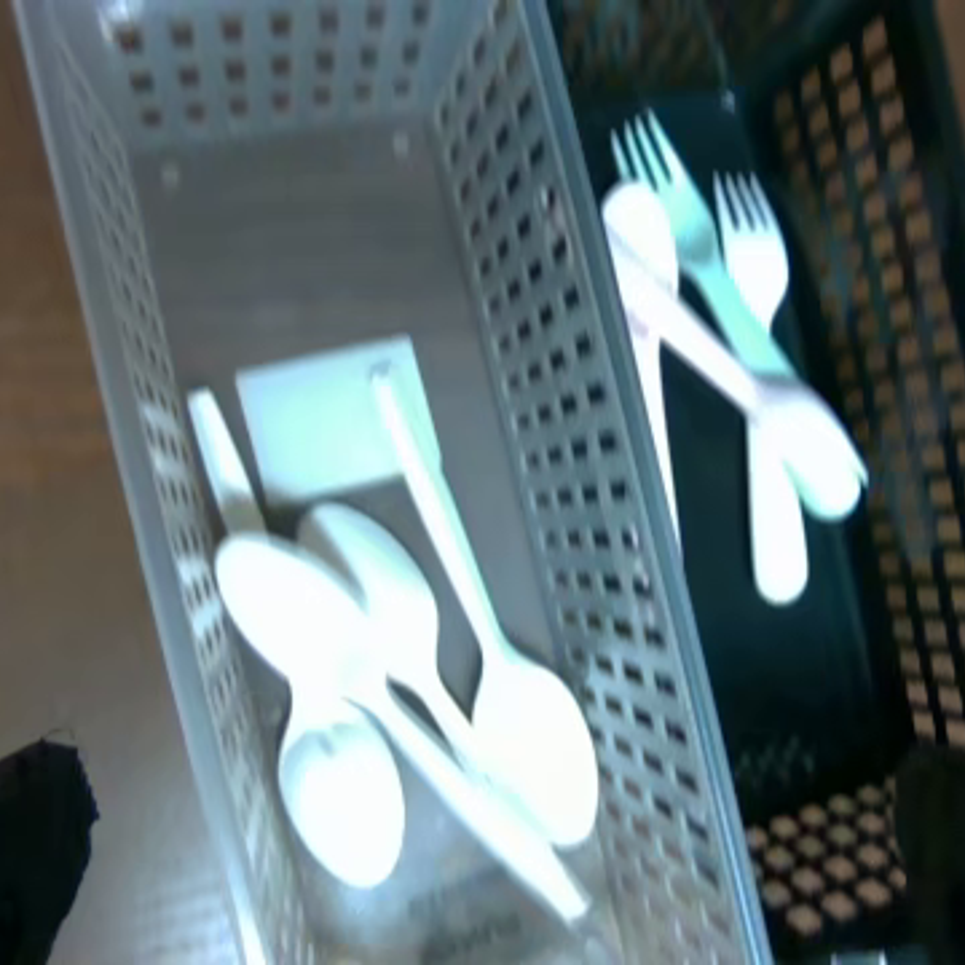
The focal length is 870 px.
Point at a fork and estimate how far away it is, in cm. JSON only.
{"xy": [647, 159], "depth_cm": 30.7}
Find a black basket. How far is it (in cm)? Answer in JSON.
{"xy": [920, 655], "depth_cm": 31.0}
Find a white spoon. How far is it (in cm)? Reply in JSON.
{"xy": [290, 601], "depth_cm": 26.8}
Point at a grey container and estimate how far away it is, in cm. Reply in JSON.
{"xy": [320, 164], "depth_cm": 29.7}
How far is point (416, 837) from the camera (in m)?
0.293
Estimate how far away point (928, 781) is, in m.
0.089
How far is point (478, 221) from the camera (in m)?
0.288
